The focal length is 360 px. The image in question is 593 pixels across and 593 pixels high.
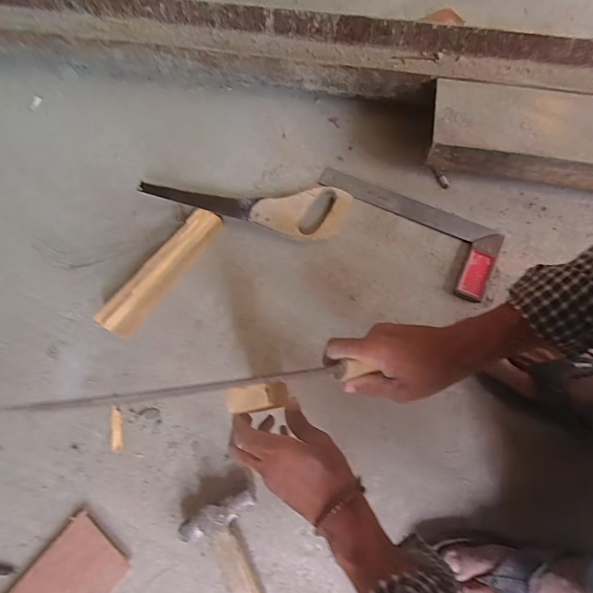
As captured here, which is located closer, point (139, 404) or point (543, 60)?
point (139, 404)

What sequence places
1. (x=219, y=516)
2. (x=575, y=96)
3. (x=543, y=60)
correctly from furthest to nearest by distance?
(x=543, y=60) → (x=575, y=96) → (x=219, y=516)

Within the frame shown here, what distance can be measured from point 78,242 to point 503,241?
666 millimetres

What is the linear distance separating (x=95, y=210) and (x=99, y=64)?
11.11 inches

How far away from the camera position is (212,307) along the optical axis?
539mm

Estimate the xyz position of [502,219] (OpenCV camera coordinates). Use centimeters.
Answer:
(32.6, -12.3, 56.9)

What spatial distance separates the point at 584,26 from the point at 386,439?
0.95 metres

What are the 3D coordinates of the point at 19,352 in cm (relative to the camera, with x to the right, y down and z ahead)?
(-40.3, 8.2, 52.3)

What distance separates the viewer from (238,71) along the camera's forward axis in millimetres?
597

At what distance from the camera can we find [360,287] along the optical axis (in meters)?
0.54

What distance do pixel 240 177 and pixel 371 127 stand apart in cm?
24.0

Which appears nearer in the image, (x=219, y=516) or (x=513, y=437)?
(x=219, y=516)

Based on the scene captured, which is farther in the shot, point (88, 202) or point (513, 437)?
point (88, 202)

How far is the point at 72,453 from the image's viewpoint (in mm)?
477

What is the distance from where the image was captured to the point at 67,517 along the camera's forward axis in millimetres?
450

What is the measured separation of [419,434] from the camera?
475 millimetres

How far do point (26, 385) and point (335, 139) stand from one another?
61.1cm

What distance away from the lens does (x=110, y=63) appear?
0.65 m

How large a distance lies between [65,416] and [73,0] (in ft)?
2.39

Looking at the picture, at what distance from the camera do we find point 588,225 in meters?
0.56

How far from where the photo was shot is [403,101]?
1.907ft

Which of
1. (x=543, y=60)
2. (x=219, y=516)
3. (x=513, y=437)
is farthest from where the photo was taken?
(x=543, y=60)

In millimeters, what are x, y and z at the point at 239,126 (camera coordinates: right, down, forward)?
(-99, -298, 630)
